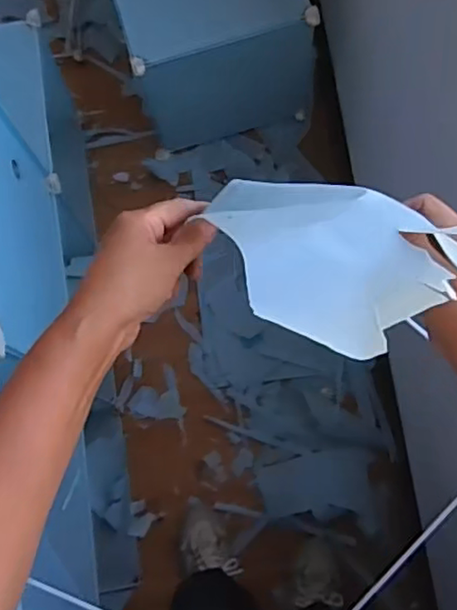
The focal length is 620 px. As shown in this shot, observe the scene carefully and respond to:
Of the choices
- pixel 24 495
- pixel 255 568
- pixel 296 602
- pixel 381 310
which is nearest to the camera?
pixel 381 310

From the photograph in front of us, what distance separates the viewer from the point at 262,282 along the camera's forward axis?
11.64 inches

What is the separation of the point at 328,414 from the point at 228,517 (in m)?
0.30

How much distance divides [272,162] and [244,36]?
361 millimetres

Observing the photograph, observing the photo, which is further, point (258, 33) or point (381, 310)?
point (258, 33)

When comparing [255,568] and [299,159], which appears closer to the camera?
[255,568]

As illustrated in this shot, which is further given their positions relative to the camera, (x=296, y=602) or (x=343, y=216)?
(x=296, y=602)

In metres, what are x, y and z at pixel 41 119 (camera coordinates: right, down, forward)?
(-0.345, -0.344, 1.123)

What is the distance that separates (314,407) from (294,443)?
0.10 meters

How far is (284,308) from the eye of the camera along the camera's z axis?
285mm

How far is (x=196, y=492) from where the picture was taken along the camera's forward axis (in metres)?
1.32

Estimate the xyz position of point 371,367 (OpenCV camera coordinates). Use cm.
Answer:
(31.3, 13.4, 134.9)

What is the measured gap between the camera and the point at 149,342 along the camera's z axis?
1.39 m

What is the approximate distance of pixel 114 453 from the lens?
52.44 inches

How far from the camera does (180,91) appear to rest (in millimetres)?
1262

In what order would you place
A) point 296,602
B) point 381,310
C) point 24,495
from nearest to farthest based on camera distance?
point 381,310 → point 24,495 → point 296,602

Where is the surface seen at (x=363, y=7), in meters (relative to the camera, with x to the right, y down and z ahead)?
(0.257, -0.566, 1.140)

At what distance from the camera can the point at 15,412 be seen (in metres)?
0.33

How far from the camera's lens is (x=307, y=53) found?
4.207 ft

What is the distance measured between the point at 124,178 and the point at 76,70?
1.208 feet

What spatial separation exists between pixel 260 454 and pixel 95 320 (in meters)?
1.06

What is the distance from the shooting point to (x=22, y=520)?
326mm

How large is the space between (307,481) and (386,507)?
16.6 cm
